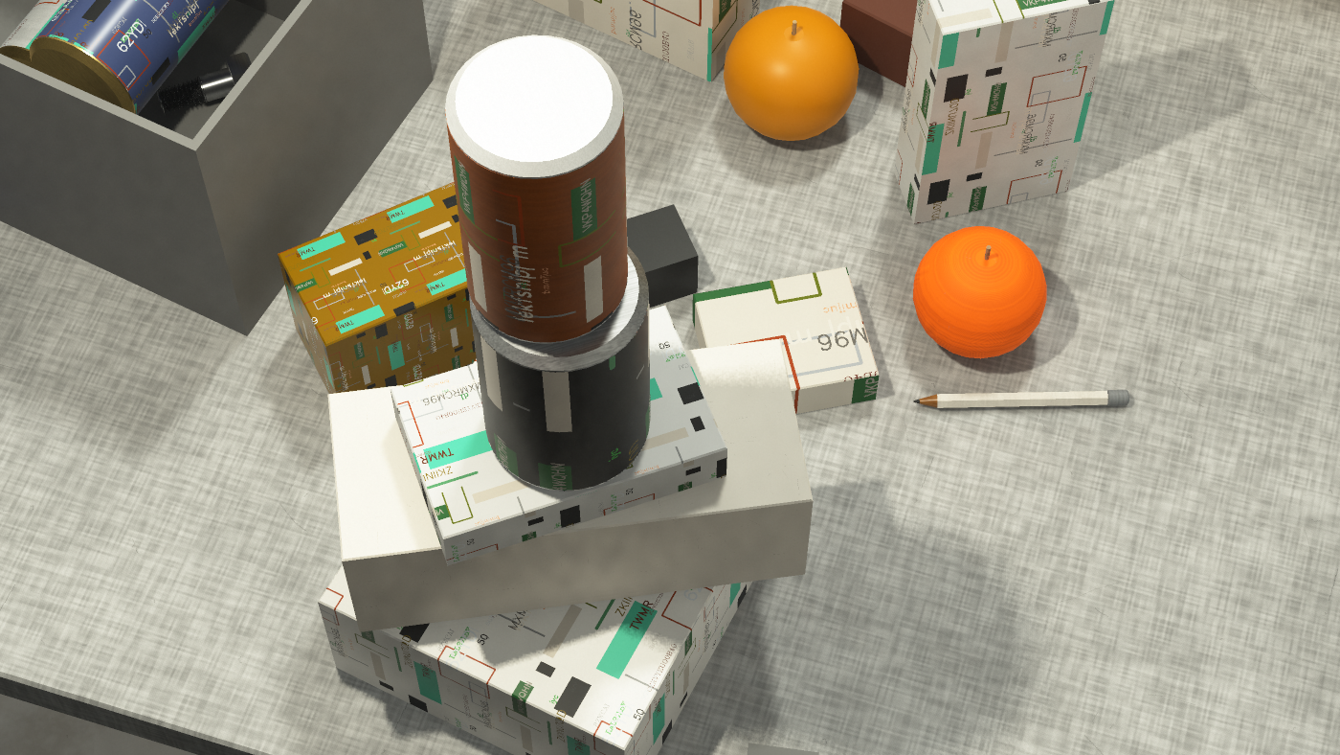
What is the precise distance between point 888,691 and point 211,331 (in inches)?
16.52

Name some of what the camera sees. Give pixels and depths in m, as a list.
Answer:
- pencil (1027, 399): 1.295 m
- cube (664, 254): 1.308 m

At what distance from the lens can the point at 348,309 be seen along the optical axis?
1.244m

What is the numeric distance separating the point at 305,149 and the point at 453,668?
31.5 centimetres

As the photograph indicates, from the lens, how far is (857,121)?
4.594 feet

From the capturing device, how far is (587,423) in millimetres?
1017

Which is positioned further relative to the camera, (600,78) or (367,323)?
(367,323)

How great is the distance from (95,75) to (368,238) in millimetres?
168

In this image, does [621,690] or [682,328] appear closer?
[621,690]

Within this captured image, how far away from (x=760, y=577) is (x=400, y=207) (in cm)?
28.8

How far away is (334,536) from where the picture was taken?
126.1 cm

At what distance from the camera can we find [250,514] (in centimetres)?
126.7

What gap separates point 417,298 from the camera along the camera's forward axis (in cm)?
124.8

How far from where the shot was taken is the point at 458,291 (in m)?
1.252

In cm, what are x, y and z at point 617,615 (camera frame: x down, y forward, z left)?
(11.3, 115.2, 2.5)

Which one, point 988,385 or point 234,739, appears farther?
point 988,385

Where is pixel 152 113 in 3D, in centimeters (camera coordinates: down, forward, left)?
(-15.3, 139.9, 29.9)

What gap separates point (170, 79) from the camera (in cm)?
141.2
